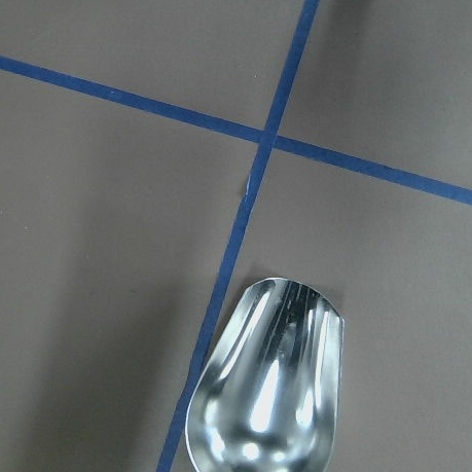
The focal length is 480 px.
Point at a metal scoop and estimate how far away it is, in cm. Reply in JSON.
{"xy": [262, 409], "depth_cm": 32.4}
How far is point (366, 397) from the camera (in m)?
0.344
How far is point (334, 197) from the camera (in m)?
0.345
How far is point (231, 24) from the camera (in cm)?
35.2
